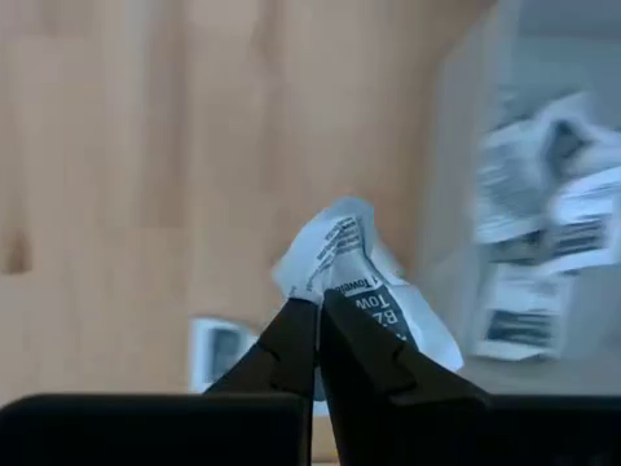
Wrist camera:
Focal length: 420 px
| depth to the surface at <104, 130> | 21.1 centimetres. |
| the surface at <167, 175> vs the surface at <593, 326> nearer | The surface at <167, 175>. |
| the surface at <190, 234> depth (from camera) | 22.8 centimetres. |
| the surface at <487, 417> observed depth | 3.6 centimetres. |
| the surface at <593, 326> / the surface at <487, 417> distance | 27.5 centimetres. |
